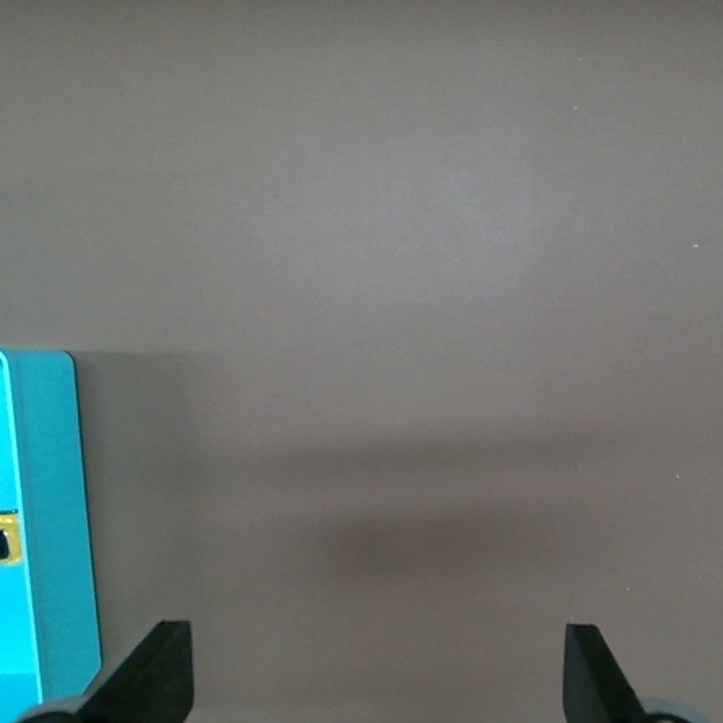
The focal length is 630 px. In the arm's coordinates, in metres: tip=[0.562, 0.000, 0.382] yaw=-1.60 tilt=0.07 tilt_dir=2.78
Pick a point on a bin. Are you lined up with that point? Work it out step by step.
Bin: pixel (56, 520)
Spot straight below the gripper: (420, 399)
Error right in the image ≈ -0.291 m
Error up in the image ≈ -0.085 m
Image right, in the arm's axes = (cos(yaw), sin(yaw)) = (cos(-1.60), sin(-1.60)) = (-0.029, -1.000)
Image up, in the arm's axes = (-sin(yaw), cos(yaw)) = (1.000, -0.029)
Move = error right · image right + error up · image up = -0.291 · (-0.029, -1.000) + (-0.085) · (1.000, -0.029) = (-0.077, 0.293) m
New position = tip + move = (0.562, 0.000) + (-0.077, 0.293) = (0.485, 0.293) m
Length of the move = √((-0.077)² + 0.293²) = 0.303 m
Lined up (within 0.02 m)? 0.303 ≥ 0.02, so no
